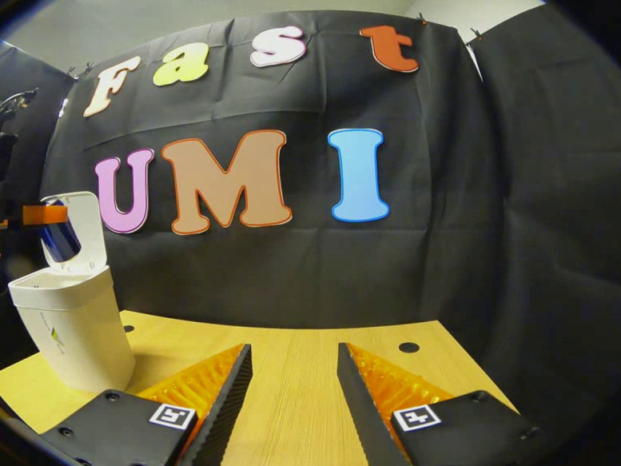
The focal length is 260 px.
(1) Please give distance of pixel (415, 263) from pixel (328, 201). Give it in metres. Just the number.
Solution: 0.318
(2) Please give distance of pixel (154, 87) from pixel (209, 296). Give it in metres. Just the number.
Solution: 0.861
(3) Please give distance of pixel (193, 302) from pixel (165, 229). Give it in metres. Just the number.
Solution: 0.272
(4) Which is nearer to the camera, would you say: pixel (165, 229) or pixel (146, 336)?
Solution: pixel (146, 336)
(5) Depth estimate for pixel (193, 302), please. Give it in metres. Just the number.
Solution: 0.735
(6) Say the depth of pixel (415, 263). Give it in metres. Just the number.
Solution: 0.709
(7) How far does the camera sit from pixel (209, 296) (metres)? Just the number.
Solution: 0.731
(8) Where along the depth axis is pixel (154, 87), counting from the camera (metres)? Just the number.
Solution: 0.685
